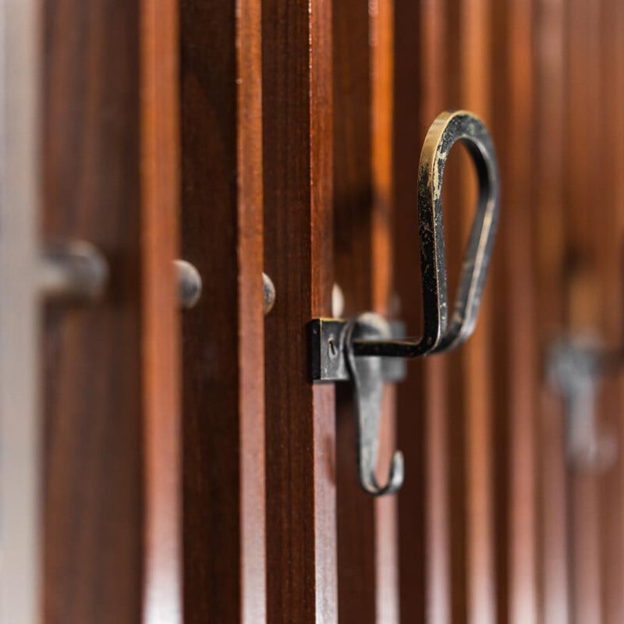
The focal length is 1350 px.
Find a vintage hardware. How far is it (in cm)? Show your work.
Location: (440, 335)
Endpoints: (362, 485), (483, 126)
Size in pixels = √((483 − 362)² + (485 − 126)²) = 379 px
Actual size ≈ 15.5 cm
Distance from the camera = focal length × actual size / size in pixels = 1350 × 15.5 / 379 = 55.2 cm
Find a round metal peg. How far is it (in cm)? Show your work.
Location: (72, 271)
Endpoints: (39, 270), (108, 274)
Size in pixels = √((108 − 39)² + (274 − 270)²) = 69 px
Actual size ≈ 2.5 cm
Distance from the camera = focal length × actual size / size in pixels = 1350 × 2.5 / 69 = 48.9 cm
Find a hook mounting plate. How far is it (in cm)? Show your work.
Location: (335, 352)
Endpoints: (310, 345), (405, 362)
Size in pixels = √((405 − 310)² + (362 − 345)²) = 97 px
Actual size ≈ 3.9 cm
Distance from the camera = focal length × actual size / size in pixels = 1350 × 3.9 / 97 = 54.3 cm
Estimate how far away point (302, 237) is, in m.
0.534
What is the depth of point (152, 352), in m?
0.486
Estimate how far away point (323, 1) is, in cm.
54.8
